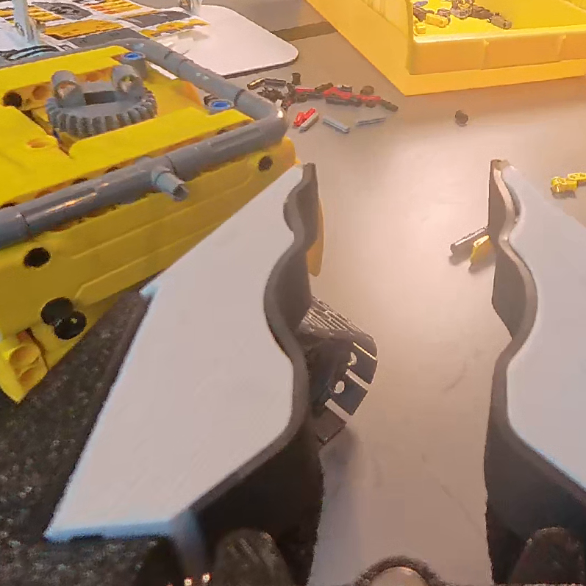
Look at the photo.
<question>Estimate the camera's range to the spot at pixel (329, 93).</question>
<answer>43.9 cm.</answer>
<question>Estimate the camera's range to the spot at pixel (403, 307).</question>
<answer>27.9 cm.</answer>
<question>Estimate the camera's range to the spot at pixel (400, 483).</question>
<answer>21.6 cm.</answer>
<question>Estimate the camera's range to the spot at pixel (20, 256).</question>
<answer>14.6 cm.</answer>
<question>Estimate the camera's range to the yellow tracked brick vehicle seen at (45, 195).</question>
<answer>14.7 cm.</answer>
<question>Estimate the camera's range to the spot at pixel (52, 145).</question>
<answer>16.4 cm.</answer>
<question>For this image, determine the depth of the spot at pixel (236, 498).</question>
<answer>7.1 cm.</answer>
